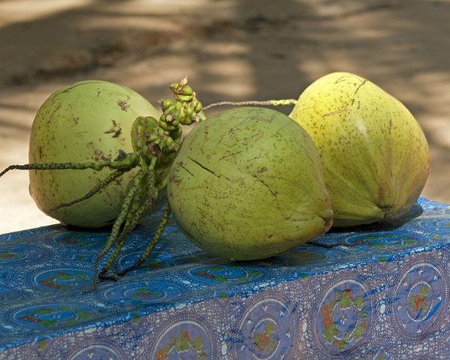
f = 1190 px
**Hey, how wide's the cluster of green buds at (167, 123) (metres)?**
0.060 metres

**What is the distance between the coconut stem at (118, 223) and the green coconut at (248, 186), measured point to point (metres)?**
0.176 metres

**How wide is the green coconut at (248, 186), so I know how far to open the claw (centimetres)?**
19.0 centimetres

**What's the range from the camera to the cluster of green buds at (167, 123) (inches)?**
61.5 inches

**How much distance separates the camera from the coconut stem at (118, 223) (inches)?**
58.8 inches

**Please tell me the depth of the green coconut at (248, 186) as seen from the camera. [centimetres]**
144.4 centimetres

